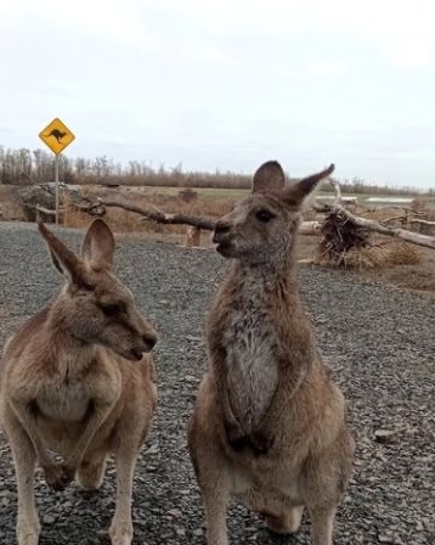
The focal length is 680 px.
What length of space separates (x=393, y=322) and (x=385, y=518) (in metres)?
4.82

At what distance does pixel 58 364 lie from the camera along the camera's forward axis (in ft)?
8.31

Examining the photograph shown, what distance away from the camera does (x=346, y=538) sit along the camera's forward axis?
2.99m

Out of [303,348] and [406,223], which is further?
[406,223]

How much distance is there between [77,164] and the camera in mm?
40502

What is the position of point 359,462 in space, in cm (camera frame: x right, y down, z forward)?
(80, 108, 383)

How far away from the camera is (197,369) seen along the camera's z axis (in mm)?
5575

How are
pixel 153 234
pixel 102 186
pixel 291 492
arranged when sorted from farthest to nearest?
pixel 102 186
pixel 153 234
pixel 291 492

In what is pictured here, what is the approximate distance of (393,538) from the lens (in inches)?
119

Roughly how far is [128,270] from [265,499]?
8.47 meters

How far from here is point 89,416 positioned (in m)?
2.59

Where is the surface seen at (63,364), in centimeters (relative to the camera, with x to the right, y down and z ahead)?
(-58, 35, 254)

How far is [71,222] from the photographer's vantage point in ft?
57.7

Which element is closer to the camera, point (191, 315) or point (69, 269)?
point (69, 269)

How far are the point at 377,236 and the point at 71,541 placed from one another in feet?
36.7

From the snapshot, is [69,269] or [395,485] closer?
[69,269]

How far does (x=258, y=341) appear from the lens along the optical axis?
250cm

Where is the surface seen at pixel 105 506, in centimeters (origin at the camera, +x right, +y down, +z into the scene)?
(-53, 110, 313)

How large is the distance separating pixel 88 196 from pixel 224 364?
17.1 meters

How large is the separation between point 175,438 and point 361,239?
28.1ft

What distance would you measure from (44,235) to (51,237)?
0.04m

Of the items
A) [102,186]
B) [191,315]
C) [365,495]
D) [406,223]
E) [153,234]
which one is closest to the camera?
[365,495]

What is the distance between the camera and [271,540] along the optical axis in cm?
292
